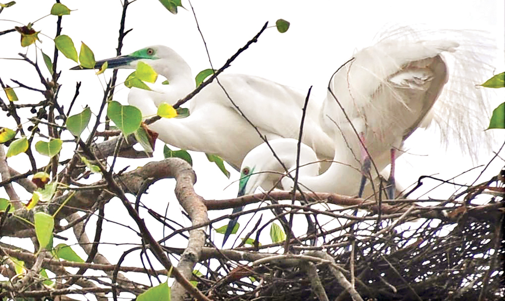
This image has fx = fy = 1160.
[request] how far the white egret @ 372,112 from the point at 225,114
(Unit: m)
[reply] 0.42
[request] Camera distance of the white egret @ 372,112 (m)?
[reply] 2.20
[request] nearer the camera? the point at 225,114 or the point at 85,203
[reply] point at 85,203
